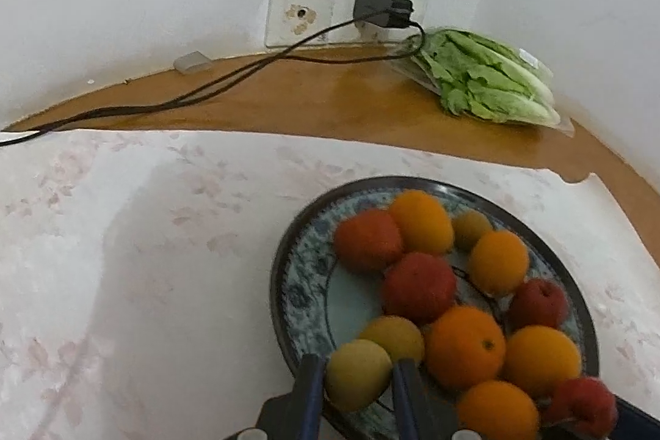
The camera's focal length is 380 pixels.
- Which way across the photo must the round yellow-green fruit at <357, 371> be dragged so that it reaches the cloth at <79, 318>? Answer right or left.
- Left.
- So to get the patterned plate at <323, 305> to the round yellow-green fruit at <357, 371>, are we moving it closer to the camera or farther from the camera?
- Closer.
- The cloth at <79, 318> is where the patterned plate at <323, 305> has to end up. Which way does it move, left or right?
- Left.
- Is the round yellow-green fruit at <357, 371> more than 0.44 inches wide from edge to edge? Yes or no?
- Yes.
